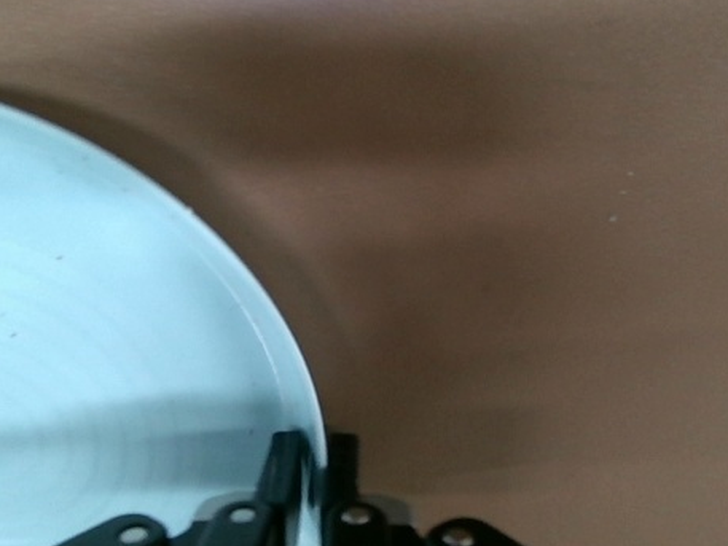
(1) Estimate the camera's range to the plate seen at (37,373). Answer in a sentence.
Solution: The camera's distance to the plate seen at (37,373) comes out to 14 cm.
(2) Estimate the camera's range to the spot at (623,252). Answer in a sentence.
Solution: The camera's distance to the spot at (623,252) comes out to 14 cm.
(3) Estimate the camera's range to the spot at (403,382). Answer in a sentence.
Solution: The camera's distance to the spot at (403,382) comes out to 15 cm.
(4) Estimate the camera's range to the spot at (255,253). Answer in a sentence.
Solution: The camera's distance to the spot at (255,253) comes out to 14 cm.
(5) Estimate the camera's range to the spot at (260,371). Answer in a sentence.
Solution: The camera's distance to the spot at (260,371) comes out to 14 cm.
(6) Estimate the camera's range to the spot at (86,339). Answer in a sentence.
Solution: The camera's distance to the spot at (86,339) comes out to 14 cm.
